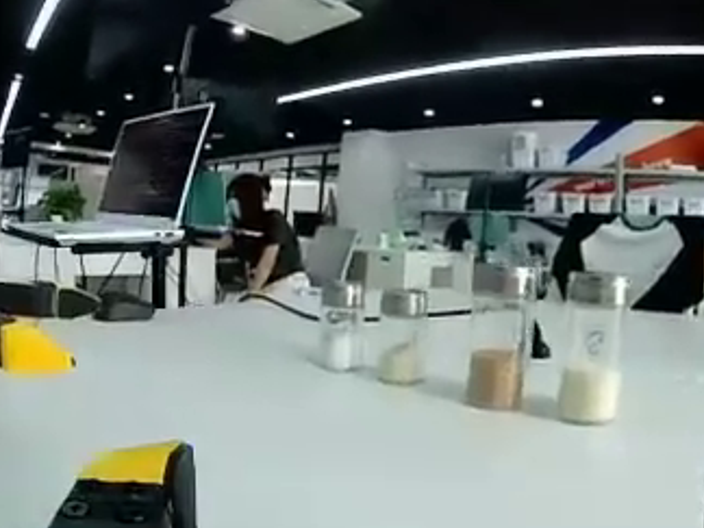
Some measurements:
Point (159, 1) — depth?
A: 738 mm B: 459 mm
A: 738 mm

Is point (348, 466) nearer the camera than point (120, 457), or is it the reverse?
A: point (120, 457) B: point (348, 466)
A: point (120, 457)

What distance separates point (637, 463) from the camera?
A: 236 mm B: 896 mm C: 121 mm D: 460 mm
A: 236 mm

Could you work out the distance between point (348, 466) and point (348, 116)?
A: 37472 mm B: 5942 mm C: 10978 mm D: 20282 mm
B: 5942 mm

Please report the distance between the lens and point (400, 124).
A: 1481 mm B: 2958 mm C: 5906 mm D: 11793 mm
C: 5906 mm

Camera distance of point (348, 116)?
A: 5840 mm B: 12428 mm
A: 5840 mm

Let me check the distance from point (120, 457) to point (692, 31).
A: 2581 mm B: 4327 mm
B: 4327 mm

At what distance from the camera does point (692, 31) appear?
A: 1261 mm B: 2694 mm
B: 2694 mm

